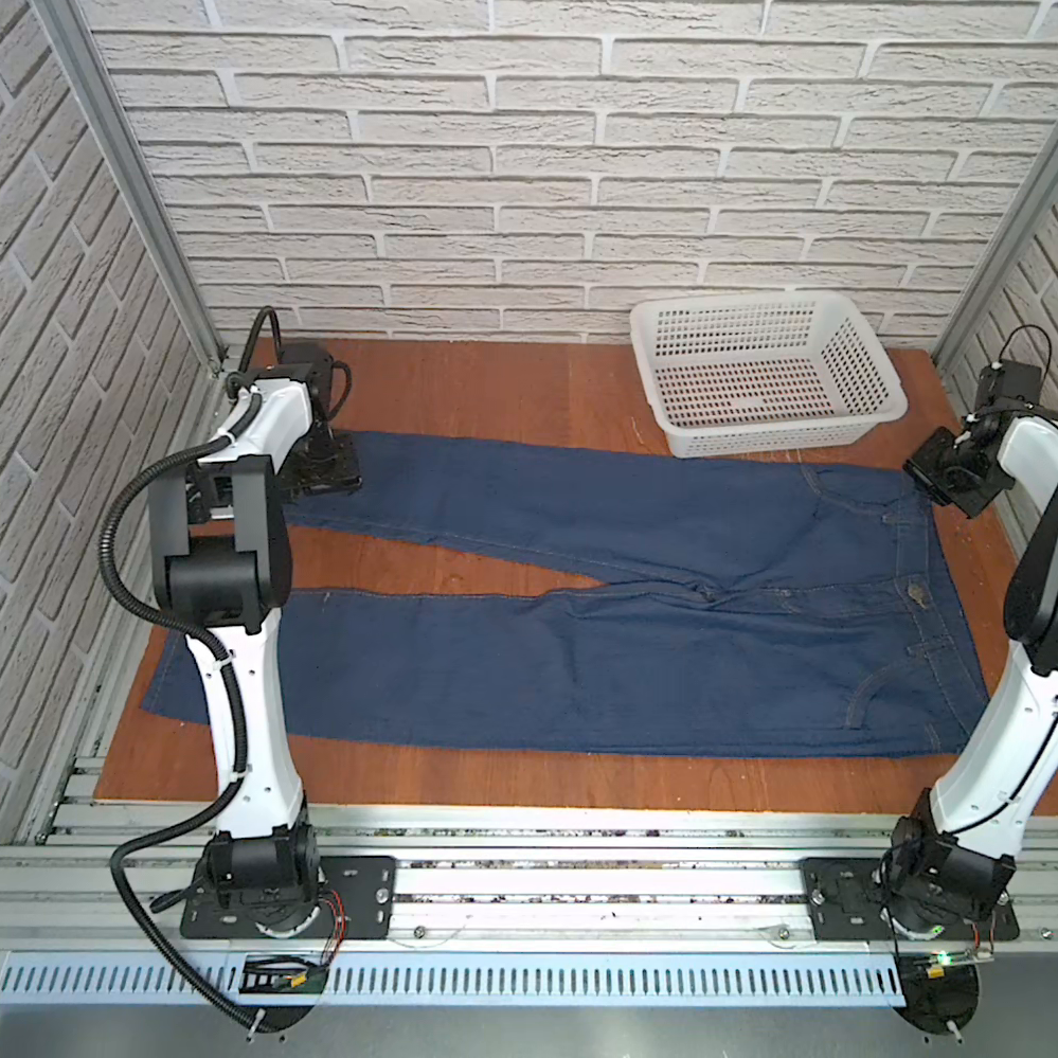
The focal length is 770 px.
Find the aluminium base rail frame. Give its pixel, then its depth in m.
(822, 880), 0.765 m
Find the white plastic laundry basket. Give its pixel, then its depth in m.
(798, 371), 1.229 m
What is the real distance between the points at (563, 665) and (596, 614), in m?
0.07
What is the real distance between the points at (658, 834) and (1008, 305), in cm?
89.6
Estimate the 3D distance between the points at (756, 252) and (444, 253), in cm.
46.7
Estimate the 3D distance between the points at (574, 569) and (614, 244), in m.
0.48
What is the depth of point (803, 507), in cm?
105.8
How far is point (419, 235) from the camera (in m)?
1.12
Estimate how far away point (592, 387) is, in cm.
121.2
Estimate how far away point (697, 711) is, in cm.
88.1
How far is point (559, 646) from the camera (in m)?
0.92
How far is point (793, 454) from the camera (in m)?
1.12
